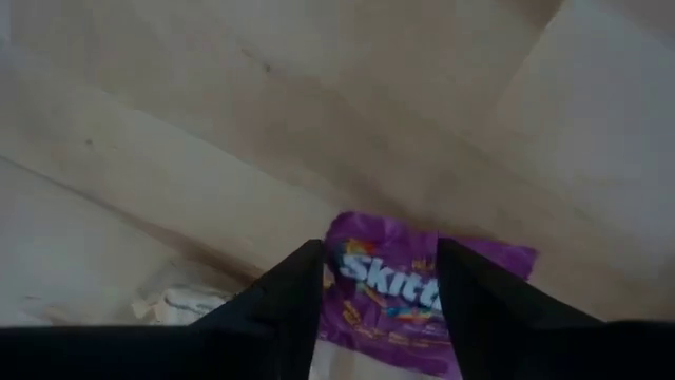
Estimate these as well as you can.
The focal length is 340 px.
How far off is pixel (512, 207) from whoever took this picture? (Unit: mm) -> around 118 mm
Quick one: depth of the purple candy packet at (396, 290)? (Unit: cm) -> around 11.9 cm
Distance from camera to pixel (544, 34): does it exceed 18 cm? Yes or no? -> no
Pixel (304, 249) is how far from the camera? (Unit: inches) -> around 3.7 in
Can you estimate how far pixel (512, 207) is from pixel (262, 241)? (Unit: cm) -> around 9.2 cm
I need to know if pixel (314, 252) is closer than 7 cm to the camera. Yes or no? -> no
